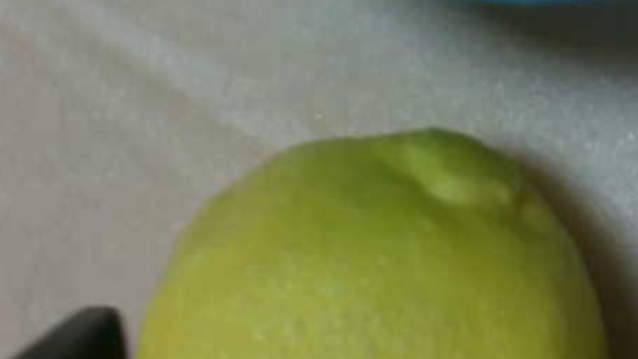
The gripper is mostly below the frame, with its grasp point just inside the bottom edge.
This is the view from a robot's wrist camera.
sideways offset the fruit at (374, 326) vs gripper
0.007 metres left

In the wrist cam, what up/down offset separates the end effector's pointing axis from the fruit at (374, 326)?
0.028 metres up

